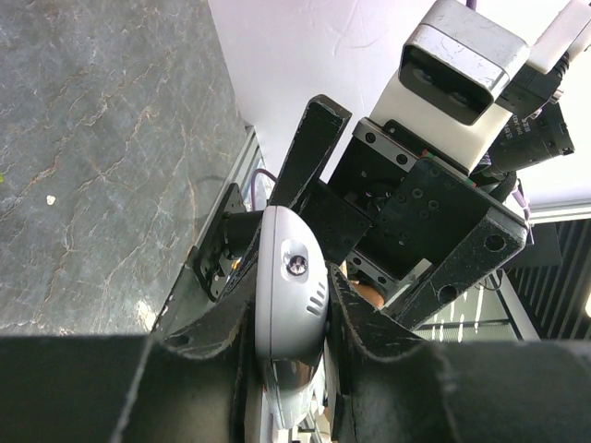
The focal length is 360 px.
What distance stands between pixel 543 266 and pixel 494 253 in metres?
0.946

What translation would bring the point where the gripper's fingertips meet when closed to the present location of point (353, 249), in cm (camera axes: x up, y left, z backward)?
(0.3, -3.4, -7.4)

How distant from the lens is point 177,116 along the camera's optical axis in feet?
1.407

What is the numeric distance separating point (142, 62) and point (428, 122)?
0.315 m

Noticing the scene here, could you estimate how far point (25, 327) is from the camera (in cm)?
21.3

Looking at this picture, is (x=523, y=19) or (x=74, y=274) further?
(x=523, y=19)

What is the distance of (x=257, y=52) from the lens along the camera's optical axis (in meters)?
0.644

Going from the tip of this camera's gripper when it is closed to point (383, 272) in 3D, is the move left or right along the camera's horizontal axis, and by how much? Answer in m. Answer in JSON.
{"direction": "right", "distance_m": 0.051}

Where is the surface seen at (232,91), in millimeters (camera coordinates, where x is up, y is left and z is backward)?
(232, 123, -642)

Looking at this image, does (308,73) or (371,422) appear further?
(308,73)

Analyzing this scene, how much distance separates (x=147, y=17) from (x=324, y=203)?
32.4 cm

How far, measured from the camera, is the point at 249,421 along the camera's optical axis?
0.089 metres

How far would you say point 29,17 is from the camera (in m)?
0.239

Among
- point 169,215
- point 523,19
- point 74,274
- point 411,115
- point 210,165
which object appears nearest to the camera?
point 411,115

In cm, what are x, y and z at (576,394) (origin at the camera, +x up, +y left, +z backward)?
(-1.5, -2.3, -3.1)

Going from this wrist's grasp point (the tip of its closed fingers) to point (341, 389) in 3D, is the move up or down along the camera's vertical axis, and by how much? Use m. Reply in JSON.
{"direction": "down", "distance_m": 0.019}

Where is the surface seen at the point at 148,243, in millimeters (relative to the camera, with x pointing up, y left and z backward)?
(-20, 146, -343)

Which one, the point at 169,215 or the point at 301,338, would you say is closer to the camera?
the point at 301,338

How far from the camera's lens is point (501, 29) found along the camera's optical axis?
0.135 meters

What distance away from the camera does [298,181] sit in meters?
0.190

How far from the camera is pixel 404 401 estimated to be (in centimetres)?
4.5

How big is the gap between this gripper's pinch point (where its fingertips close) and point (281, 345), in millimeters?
63

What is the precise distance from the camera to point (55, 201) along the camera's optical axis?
244 mm

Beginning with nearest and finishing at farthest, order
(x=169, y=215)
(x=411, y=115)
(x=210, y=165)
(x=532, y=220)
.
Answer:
(x=411, y=115)
(x=169, y=215)
(x=210, y=165)
(x=532, y=220)

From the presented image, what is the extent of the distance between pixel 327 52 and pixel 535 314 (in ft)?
13.345

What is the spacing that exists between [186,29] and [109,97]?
224 millimetres

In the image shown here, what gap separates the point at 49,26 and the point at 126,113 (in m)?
0.088
